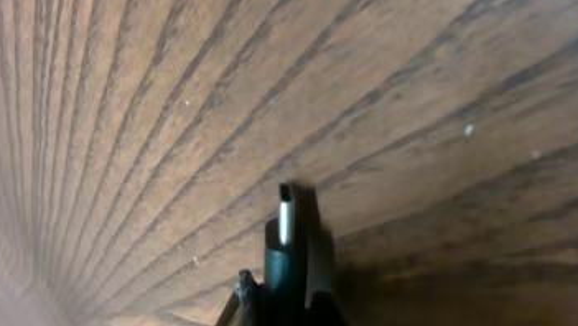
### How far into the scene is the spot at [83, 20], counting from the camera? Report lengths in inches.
roughly 4.7in

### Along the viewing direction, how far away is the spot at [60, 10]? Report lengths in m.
roughly 0.125m

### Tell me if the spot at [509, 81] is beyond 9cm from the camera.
no

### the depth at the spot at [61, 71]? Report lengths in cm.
roughly 14.4cm

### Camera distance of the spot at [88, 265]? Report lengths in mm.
roughly 229mm

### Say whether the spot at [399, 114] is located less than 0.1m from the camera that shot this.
yes

